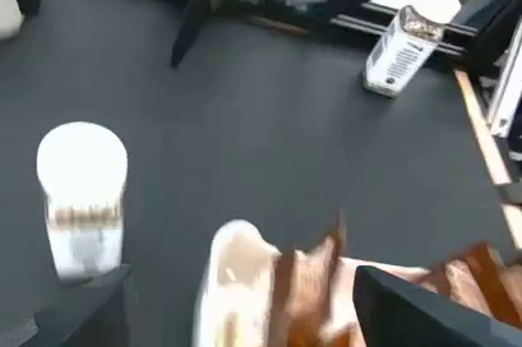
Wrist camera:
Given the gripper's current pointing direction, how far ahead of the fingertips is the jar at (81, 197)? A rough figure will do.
about 98 mm
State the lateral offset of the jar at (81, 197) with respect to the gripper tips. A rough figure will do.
left 72 mm
